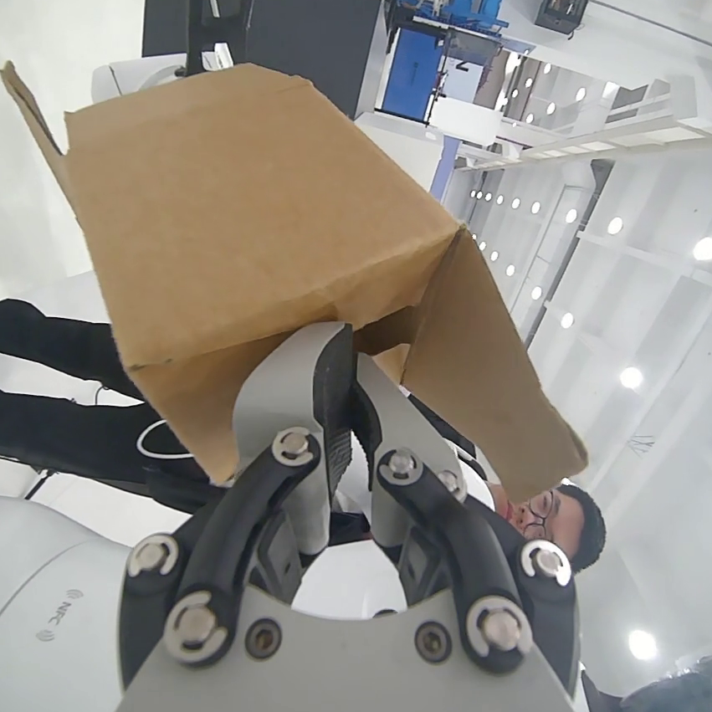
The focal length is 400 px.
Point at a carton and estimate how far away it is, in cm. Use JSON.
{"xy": [226, 232], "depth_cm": 12.1}
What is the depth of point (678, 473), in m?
3.652
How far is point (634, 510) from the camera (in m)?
3.896
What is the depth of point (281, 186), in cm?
13.2
